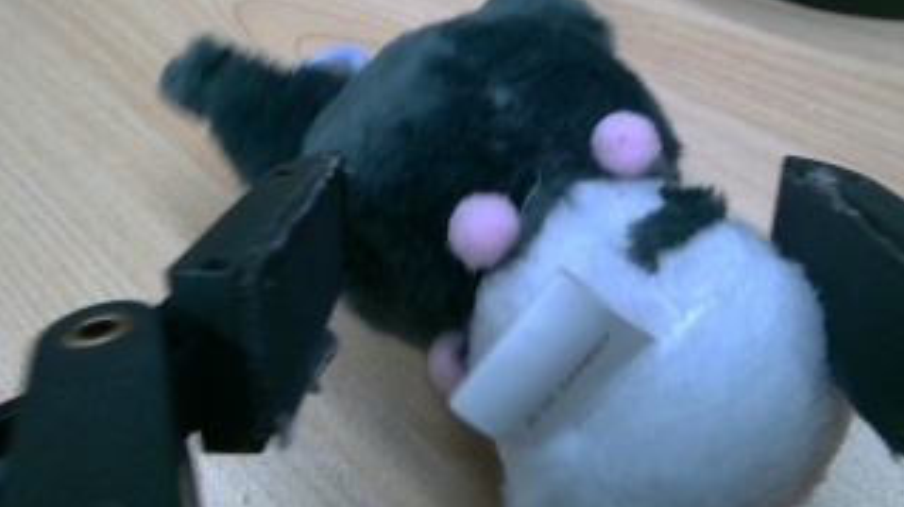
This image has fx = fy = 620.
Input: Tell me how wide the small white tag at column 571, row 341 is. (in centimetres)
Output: 1.1 cm
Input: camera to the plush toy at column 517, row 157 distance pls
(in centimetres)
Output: 8.2 cm
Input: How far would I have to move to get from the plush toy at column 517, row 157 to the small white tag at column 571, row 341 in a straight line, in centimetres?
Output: 2.6 cm
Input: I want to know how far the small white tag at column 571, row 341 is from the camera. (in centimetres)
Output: 6.7 cm
